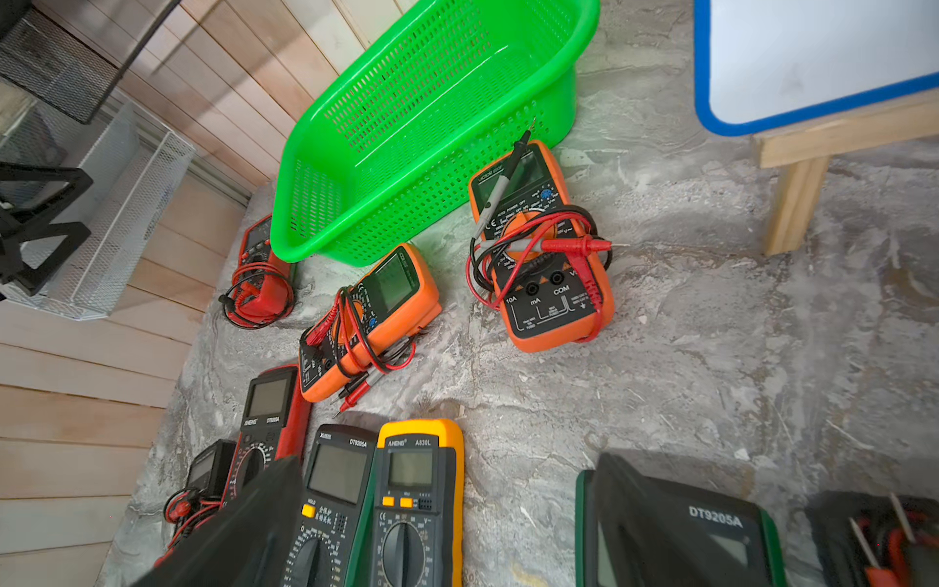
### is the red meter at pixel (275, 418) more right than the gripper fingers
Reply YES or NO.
NO

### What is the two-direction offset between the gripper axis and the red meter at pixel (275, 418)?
0.192 meters to the left / 0.189 meters down

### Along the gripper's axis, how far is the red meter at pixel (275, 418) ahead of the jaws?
0.197 meters

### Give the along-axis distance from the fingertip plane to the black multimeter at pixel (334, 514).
0.104 meters

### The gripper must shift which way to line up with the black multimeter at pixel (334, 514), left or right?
left

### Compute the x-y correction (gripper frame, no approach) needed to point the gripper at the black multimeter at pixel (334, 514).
0.098 meters to the left / 0.192 meters down

